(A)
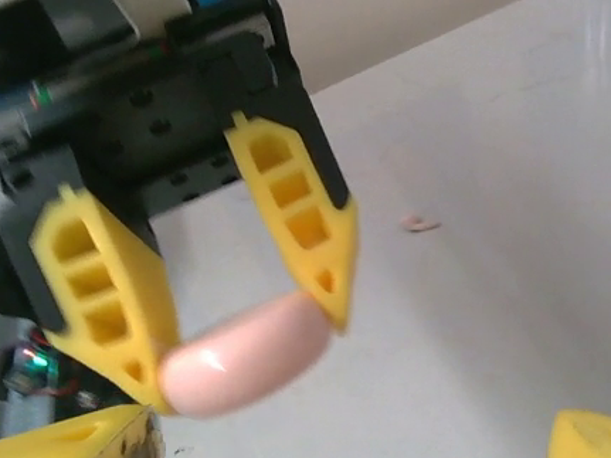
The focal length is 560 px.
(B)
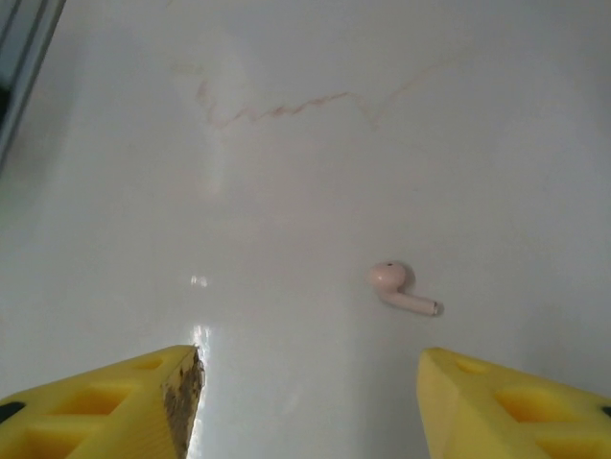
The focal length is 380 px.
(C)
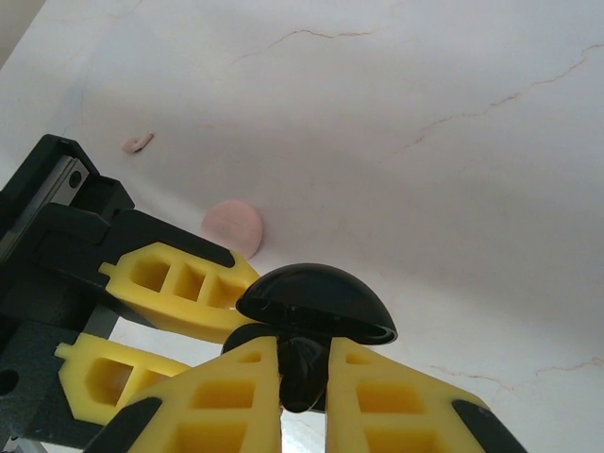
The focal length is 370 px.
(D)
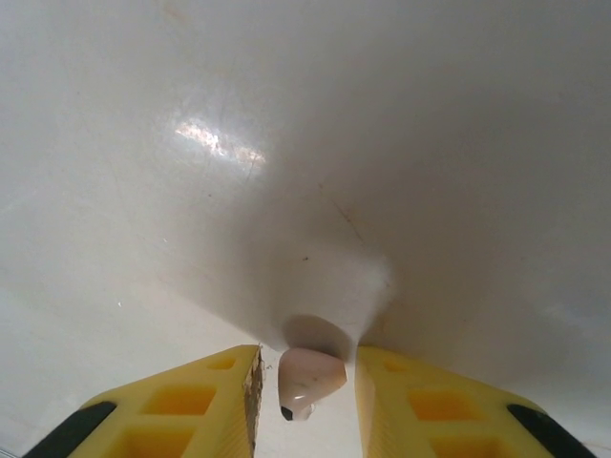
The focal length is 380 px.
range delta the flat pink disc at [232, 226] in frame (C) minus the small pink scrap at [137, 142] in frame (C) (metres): -0.083
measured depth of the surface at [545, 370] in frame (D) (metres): 0.078
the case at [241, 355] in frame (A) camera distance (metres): 0.136
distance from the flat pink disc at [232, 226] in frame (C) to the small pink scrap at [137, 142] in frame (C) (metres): 0.157
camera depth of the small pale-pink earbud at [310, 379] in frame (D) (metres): 0.087
